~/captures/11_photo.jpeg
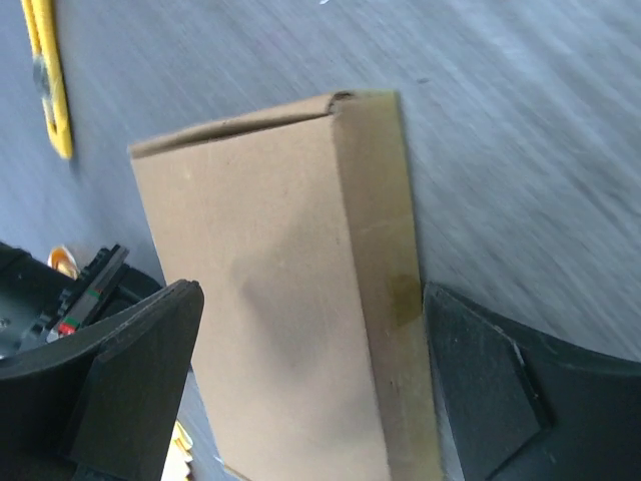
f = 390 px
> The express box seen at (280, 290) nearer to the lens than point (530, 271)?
No
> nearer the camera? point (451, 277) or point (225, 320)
Point (451, 277), by the look of it.
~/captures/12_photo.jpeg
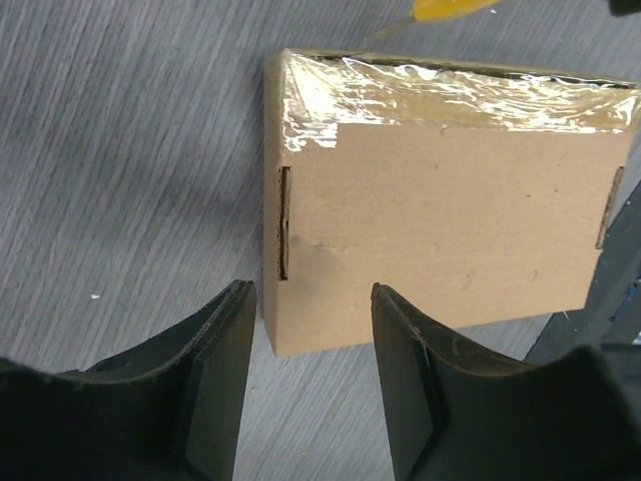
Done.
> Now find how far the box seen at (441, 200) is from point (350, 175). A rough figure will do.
It's about 5 cm.
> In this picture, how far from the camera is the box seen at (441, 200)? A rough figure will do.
That's 19 cm.
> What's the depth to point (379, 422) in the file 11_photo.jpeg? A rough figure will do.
Depth: 14 cm.
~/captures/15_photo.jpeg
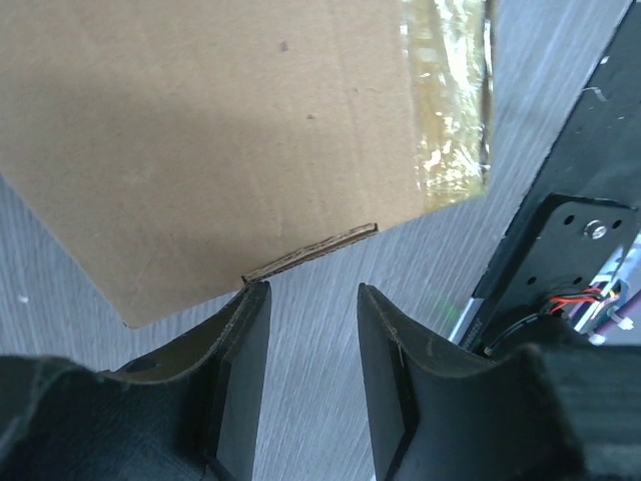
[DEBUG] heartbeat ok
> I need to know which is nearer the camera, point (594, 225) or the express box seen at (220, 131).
Should be the express box seen at (220, 131).
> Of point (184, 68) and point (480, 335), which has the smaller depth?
That's point (184, 68).
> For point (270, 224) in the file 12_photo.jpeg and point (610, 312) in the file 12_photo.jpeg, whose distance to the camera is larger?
Looks like point (610, 312) in the file 12_photo.jpeg.
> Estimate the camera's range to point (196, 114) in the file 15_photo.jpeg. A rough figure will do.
Somewhere near 10 cm.
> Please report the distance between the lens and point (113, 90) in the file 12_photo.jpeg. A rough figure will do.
The depth is 16 cm.
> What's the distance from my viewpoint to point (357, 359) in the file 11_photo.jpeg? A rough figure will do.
It's roughly 14 cm from the lens.
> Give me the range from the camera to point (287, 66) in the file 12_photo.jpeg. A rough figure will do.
Roughly 14 cm.
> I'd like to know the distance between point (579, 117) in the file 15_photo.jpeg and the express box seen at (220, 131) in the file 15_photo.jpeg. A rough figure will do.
That's roughly 17 cm.
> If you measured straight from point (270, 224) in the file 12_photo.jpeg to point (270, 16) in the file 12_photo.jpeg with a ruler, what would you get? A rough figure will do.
I'd say 9 cm.
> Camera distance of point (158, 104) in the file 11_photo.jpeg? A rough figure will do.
Around 22 cm.
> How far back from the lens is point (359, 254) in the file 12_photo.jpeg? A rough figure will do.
I'd say 18 cm.
